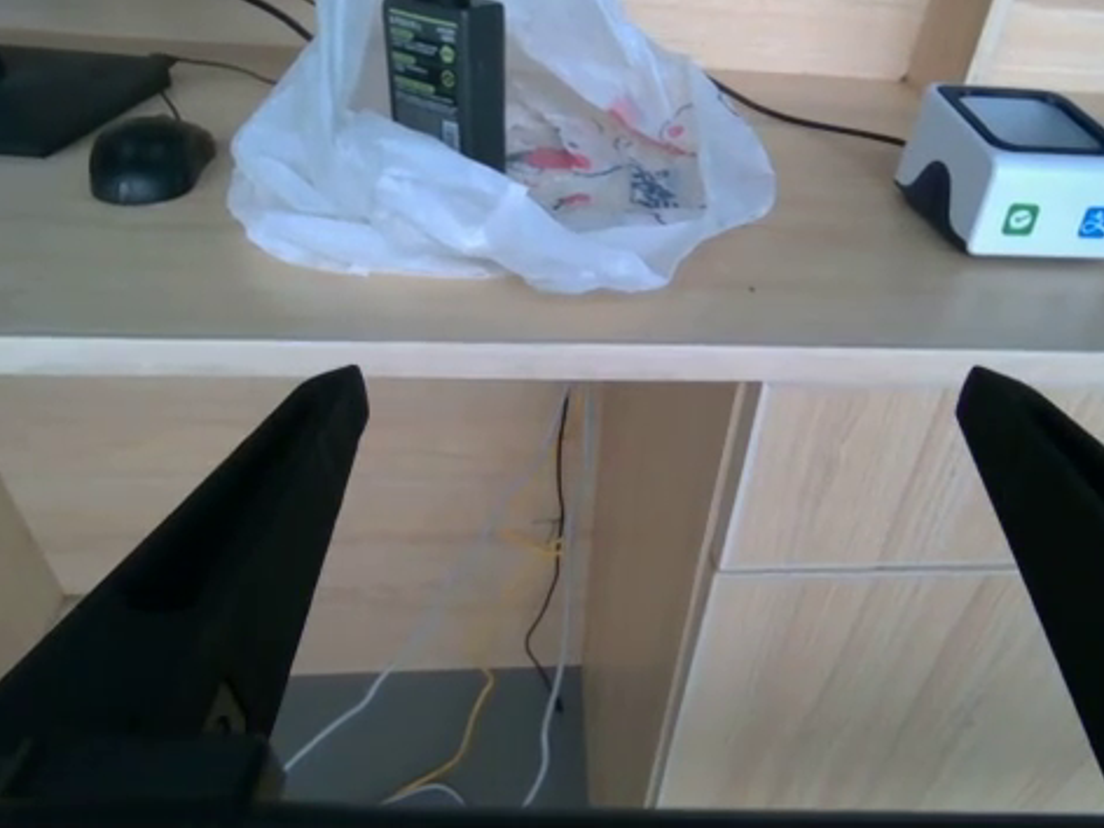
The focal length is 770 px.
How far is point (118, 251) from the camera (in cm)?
37.5
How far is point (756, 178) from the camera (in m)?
0.467
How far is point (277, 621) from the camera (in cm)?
9.4
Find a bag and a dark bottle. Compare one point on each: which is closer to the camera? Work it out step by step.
Bag: at (642, 171), depth ~ 49.1 cm
Dark bottle: at (443, 24), depth ~ 40.5 cm
Compare the depths: 40.5 < 49.1
Answer: dark bottle
